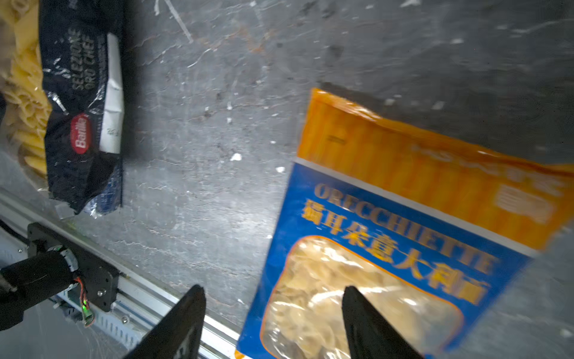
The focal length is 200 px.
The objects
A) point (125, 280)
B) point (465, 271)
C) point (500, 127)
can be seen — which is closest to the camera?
point (465, 271)

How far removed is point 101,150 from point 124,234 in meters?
0.135

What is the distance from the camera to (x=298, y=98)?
7.73 inches

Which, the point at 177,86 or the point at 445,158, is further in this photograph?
the point at 177,86

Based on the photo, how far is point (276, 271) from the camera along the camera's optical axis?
18.9 centimetres

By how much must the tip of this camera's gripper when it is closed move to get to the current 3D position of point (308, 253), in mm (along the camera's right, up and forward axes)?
(29, -8, 78)

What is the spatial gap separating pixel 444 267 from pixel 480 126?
0.111 metres

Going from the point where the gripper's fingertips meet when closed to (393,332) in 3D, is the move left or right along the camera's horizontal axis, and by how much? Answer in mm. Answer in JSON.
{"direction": "right", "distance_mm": 39}

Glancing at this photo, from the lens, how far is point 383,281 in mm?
144

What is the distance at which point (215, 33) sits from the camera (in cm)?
21.1

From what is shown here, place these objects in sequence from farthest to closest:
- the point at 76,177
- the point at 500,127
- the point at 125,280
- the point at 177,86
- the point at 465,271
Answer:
1. the point at 125,280
2. the point at 177,86
3. the point at 76,177
4. the point at 500,127
5. the point at 465,271

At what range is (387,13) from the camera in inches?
6.55

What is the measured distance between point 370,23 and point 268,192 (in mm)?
171

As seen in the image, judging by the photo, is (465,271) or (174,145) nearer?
(465,271)

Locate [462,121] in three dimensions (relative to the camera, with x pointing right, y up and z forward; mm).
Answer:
(151, 44, 162)

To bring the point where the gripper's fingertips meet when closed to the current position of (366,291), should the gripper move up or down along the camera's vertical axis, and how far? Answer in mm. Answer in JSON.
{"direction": "down", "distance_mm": 28}

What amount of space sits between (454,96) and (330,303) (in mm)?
187

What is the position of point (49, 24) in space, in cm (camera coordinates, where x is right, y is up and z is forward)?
(-19.0, 12.3, 16.9)

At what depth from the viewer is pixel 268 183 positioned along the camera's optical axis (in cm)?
21.7

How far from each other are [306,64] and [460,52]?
0.120 meters

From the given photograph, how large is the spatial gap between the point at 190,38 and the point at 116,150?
14.2cm

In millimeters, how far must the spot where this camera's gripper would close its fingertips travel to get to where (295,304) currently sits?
103

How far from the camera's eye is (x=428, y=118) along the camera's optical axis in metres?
0.168

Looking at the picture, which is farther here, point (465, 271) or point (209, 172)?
point (209, 172)

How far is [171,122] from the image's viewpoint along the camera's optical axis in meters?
0.242

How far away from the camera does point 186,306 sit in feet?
0.248

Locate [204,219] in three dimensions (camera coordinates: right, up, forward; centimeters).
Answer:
(-8.8, -4.5, 24.7)
